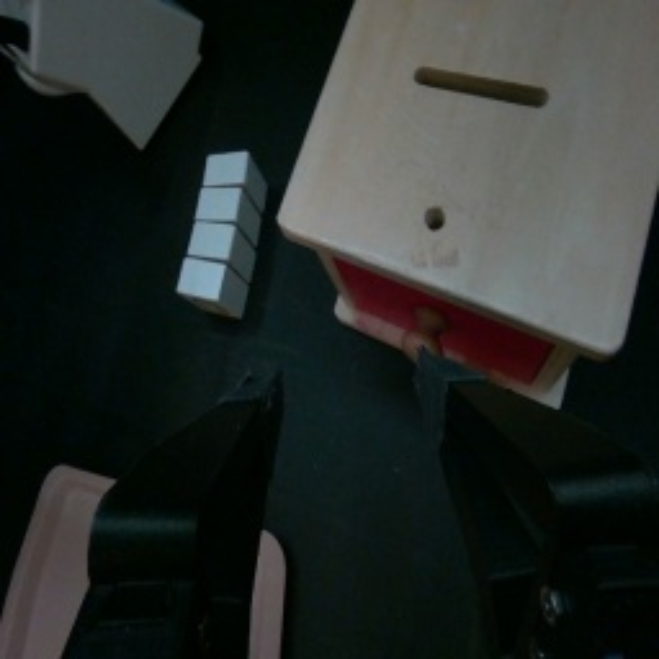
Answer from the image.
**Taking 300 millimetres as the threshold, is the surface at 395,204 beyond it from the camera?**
No

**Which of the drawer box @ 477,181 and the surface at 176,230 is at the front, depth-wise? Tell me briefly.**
Looks like the drawer box @ 477,181.

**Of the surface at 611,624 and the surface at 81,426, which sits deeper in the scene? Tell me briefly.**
The surface at 81,426 lies farther out.

